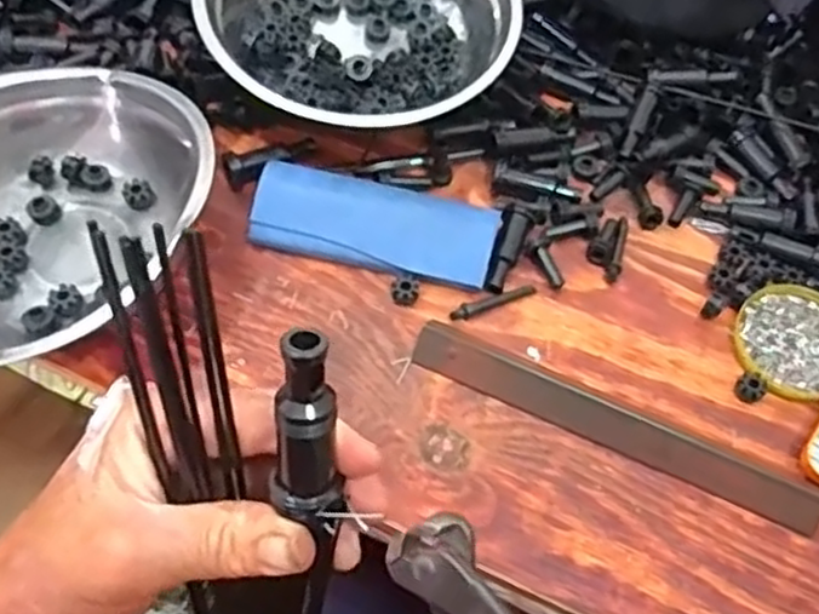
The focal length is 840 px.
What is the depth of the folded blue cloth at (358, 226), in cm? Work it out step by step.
Endpoints: (252, 200), (492, 255)
Actual size ≈ 16.6 cm
Size in pixels = √((492 - 252)² + (255 - 200)²) = 246 px
Depth = focal length × actual size / size in pixels = 840 × 16.6 / 246 = 56.7 cm
